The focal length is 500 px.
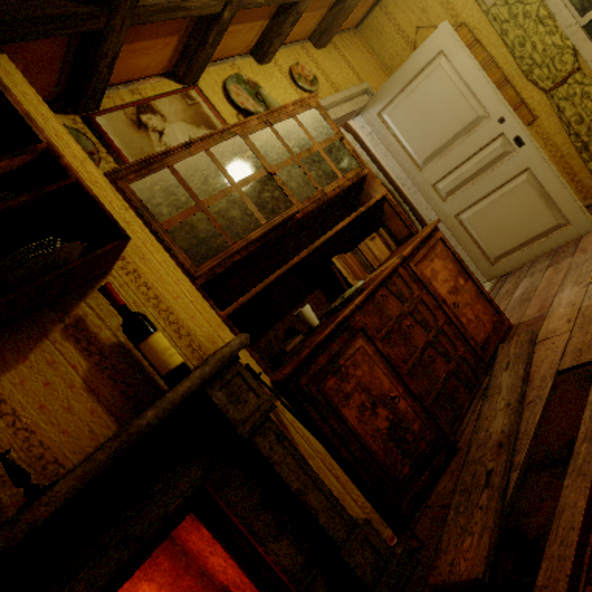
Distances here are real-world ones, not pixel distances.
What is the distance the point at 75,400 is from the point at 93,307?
37cm

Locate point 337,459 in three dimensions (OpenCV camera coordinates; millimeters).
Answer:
(190, 722, 2208)

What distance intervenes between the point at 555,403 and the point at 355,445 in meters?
1.02

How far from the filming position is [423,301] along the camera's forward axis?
3062 mm

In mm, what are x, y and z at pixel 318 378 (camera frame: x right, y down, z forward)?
(117, 396, 2401)

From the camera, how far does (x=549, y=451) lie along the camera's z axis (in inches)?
83.6

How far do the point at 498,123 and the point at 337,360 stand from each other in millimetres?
2747

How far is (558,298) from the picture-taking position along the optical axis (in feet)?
11.1

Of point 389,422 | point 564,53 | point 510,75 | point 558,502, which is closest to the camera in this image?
point 558,502

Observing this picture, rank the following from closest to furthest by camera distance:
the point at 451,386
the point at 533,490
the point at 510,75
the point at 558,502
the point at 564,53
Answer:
the point at 558,502 < the point at 533,490 < the point at 451,386 < the point at 564,53 < the point at 510,75

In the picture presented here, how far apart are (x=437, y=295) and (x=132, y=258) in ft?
6.30

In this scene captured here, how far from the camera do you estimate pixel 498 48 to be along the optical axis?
4.47m

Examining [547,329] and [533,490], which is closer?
[533,490]

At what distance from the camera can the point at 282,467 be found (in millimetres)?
2022

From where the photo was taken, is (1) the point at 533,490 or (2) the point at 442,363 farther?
(2) the point at 442,363

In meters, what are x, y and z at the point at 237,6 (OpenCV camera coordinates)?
(-0.35, -1.81, 3.09)

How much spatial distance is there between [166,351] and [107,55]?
1.73 meters

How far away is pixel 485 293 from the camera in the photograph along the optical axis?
11.4ft

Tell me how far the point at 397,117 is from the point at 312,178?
1791 millimetres

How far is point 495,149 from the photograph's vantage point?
4.11 meters

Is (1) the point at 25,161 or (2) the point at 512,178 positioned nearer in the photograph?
(1) the point at 25,161

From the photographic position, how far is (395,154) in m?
4.68

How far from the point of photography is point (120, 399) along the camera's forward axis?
1936 mm
